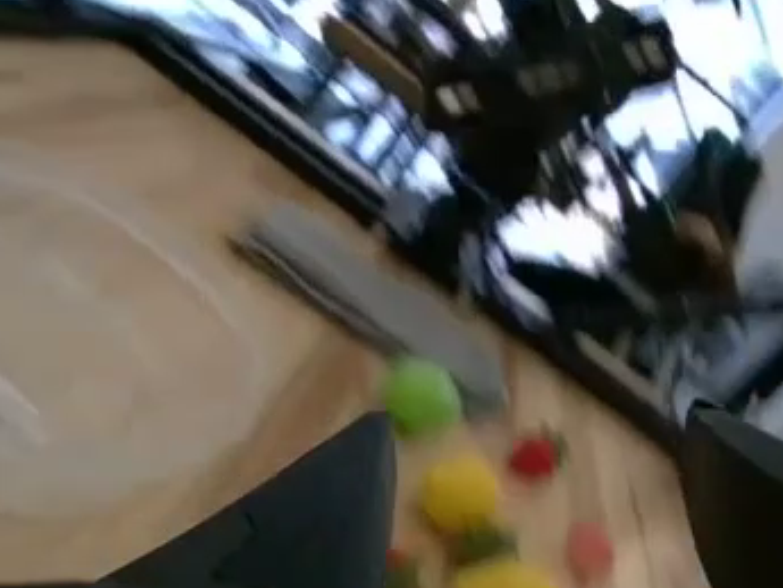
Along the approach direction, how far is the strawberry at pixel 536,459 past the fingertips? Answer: Around 36.5 cm to go.
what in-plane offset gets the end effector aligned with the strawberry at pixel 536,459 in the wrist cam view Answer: You'd go 3.9 cm to the right and 22.5 cm down.
